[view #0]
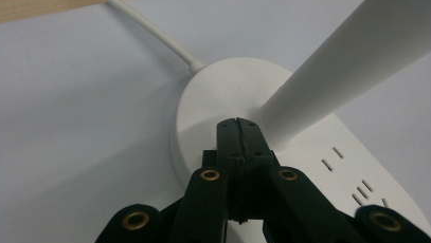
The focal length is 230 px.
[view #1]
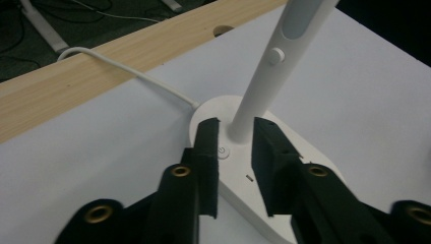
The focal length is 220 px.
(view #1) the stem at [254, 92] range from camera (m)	0.16
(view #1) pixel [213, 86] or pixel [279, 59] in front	pixel [279, 59]
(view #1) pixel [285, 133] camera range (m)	0.24
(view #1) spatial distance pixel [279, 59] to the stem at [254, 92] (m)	0.04
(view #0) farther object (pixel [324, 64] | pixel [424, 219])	pixel [424, 219]
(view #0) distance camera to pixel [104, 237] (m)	0.05
